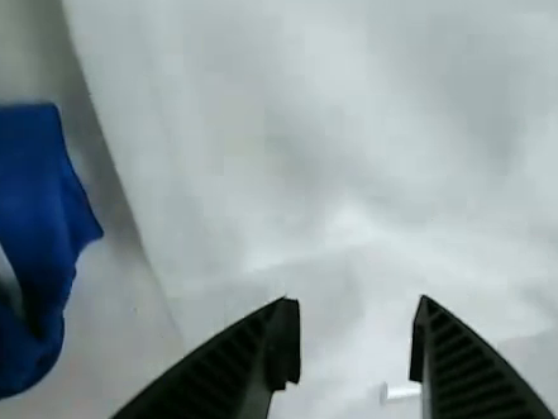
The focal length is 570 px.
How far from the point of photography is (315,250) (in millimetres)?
172

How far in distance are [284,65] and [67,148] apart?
0.060 m

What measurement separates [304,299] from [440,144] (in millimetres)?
67

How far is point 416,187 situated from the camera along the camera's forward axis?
15.9cm

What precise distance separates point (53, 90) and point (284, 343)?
0.081 meters

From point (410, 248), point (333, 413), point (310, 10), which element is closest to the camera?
point (310, 10)

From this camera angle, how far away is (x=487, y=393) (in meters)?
0.094

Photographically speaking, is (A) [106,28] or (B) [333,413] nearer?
(A) [106,28]

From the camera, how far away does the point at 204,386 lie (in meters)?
0.102

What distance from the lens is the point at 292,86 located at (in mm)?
142

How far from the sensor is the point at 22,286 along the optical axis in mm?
159

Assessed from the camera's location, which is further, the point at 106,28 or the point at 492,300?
the point at 492,300

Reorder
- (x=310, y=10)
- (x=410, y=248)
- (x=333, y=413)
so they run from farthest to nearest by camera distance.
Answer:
(x=333, y=413), (x=410, y=248), (x=310, y=10)

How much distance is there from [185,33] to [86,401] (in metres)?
0.143

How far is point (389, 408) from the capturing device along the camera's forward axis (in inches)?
8.56

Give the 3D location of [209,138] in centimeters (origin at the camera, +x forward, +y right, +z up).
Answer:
(15.0, -1.8, 1.8)

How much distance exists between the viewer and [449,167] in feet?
0.508

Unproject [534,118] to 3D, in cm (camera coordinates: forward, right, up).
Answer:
(14.6, 6.7, 2.4)

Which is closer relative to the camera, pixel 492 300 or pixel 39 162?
pixel 39 162

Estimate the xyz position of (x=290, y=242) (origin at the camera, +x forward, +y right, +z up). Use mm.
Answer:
(170, 3, -10)

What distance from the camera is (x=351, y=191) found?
0.524 feet

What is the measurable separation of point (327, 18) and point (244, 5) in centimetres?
1.9
